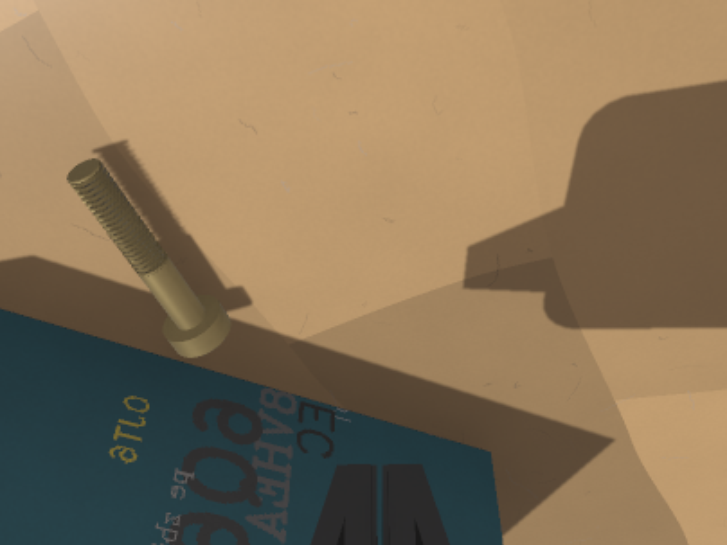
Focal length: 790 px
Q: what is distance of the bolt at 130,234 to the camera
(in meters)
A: 0.127 m or so.
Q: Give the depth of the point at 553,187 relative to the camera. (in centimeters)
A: It's about 13.0 cm away.
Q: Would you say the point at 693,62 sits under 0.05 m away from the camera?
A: No
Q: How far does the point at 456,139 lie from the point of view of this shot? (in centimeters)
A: Roughly 12.4 cm from the viewpoint.
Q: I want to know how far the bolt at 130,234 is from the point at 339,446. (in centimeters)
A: Roughly 6.3 cm.
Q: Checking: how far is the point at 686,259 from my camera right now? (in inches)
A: Looks like 5.5 in.
